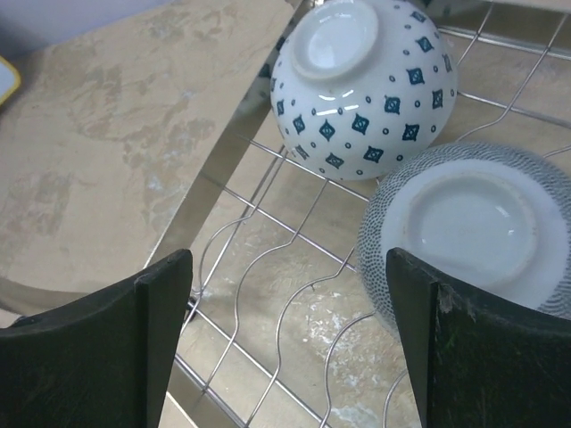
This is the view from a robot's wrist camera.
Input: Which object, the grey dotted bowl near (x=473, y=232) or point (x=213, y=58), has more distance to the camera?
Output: Point (x=213, y=58) is further.
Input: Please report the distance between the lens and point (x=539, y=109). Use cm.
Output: Depth: 22.8 cm.
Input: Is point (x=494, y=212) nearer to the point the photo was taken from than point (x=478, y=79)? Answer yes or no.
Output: yes
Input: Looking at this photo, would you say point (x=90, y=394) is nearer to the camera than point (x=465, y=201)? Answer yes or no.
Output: yes
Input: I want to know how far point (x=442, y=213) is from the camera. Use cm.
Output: Somewhere near 14.3 cm.
